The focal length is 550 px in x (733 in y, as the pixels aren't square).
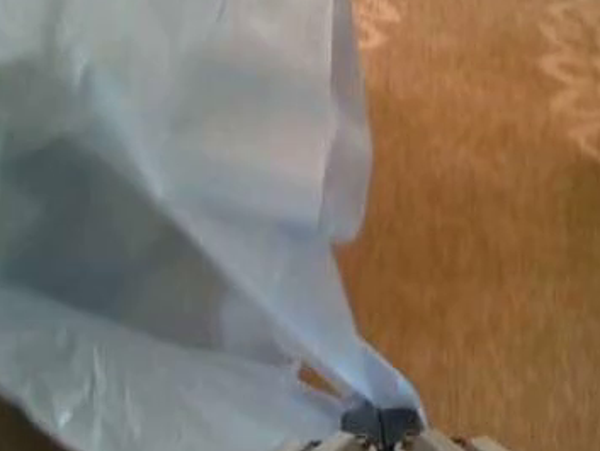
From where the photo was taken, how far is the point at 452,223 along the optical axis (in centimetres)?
46.3

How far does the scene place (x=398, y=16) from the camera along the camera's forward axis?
603mm

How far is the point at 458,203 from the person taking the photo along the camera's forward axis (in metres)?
0.473

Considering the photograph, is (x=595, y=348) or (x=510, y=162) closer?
(x=595, y=348)

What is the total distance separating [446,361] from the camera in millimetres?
398

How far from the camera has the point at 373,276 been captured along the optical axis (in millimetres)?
434

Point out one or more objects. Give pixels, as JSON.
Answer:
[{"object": "bag", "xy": [85, 147]}]

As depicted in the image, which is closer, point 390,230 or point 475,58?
point 390,230

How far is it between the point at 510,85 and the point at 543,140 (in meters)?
0.062

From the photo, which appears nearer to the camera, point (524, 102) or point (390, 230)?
point (390, 230)

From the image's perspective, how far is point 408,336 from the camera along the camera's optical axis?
40.8cm

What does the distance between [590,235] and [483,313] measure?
12.7 centimetres

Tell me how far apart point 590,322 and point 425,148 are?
0.590 feet

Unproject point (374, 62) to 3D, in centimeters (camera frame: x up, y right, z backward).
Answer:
(12.5, 7.7, -56.3)

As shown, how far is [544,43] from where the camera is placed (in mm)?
593

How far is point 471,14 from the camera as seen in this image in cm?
61.2

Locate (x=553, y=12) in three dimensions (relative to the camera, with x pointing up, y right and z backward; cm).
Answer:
(18.5, 29.4, -62.3)

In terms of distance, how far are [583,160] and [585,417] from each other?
20.4 centimetres
